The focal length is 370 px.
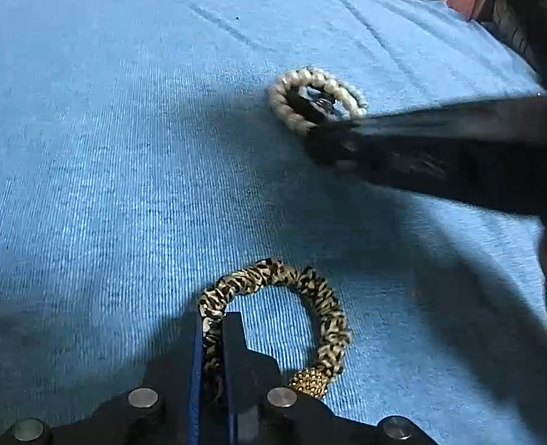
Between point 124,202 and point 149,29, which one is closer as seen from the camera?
point 124,202

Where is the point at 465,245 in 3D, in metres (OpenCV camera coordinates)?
(0.109, 0.012, 0.191)

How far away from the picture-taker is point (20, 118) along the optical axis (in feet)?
0.515

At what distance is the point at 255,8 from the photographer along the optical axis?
310mm

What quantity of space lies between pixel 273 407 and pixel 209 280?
0.070m

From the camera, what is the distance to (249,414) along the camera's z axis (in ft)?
0.240

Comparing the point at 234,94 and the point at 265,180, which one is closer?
the point at 265,180

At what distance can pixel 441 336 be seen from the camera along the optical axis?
150 millimetres

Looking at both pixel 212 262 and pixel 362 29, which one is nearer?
pixel 212 262

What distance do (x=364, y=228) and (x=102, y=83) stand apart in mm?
165

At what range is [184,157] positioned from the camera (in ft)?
0.561

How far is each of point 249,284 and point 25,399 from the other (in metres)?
0.090

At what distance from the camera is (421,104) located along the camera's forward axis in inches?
10.97

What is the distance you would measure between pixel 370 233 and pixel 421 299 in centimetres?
4.0

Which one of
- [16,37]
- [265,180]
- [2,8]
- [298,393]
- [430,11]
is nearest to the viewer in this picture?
[298,393]

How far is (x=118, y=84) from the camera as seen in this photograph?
192mm

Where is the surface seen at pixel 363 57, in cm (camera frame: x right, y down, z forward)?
(8.3, -14.3, 30.0)

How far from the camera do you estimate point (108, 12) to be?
9.74 inches

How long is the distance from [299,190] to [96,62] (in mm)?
151

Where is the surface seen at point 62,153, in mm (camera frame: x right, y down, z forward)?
(-97, -33, 152)

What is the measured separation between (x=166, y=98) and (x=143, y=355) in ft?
0.466

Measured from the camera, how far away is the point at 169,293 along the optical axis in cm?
12.8

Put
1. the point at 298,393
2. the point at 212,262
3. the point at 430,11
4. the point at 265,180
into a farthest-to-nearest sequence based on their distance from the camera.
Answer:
the point at 430,11, the point at 265,180, the point at 212,262, the point at 298,393
